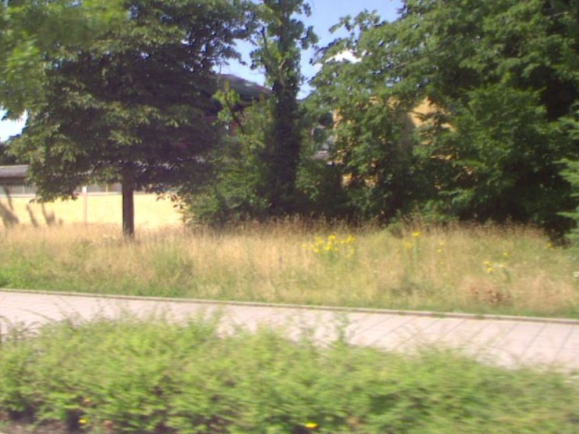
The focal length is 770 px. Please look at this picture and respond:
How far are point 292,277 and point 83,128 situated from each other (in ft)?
26.6

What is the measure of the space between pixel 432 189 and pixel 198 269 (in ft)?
34.5

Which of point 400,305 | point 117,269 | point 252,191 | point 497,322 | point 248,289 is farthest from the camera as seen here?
point 252,191

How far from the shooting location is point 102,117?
704 inches

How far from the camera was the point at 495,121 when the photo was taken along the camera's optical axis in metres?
18.6

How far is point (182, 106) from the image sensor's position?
1881cm

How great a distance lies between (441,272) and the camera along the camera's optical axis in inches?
522

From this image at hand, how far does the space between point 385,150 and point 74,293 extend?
14.1 m

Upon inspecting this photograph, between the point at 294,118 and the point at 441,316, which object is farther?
the point at 294,118

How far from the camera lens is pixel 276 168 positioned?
23.7 meters

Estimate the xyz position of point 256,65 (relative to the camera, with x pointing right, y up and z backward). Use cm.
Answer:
(-107, 443, -2365)

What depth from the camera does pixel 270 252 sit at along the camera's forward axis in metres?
14.4

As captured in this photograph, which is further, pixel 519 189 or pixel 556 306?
pixel 519 189

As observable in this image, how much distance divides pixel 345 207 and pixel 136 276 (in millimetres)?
11370

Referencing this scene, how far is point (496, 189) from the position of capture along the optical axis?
2129cm

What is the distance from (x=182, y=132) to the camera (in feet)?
60.4

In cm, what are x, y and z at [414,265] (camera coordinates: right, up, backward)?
(203, -79, -1333)

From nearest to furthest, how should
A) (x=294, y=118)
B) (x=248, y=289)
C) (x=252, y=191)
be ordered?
(x=248, y=289), (x=294, y=118), (x=252, y=191)

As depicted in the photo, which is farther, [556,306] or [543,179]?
[543,179]

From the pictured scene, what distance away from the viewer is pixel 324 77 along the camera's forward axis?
23078 millimetres

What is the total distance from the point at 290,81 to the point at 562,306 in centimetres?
1467

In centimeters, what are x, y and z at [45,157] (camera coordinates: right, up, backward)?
(-630, 149, -1922)

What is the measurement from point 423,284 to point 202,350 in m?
6.64
